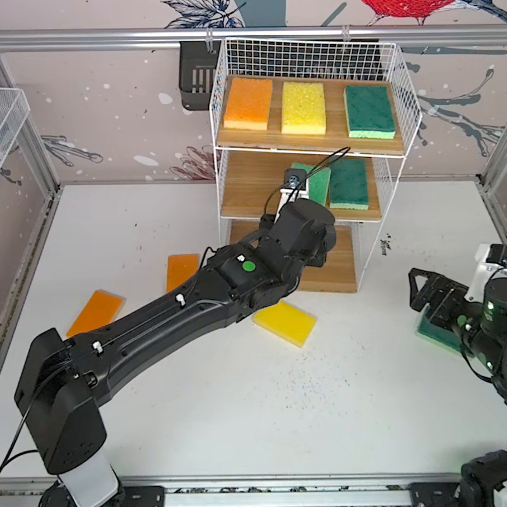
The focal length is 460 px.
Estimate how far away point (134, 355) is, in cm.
45.6
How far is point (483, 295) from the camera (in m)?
0.563
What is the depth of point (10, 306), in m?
1.059
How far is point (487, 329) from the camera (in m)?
0.569
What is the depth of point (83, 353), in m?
0.447
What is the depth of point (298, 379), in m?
0.893
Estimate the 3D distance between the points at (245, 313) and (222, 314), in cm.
6.0
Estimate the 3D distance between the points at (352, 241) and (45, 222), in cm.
79.4
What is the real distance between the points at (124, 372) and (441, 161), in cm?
101.6
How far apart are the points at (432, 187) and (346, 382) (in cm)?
58.9
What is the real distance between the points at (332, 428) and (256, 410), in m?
0.141
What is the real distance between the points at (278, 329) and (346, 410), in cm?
20.0
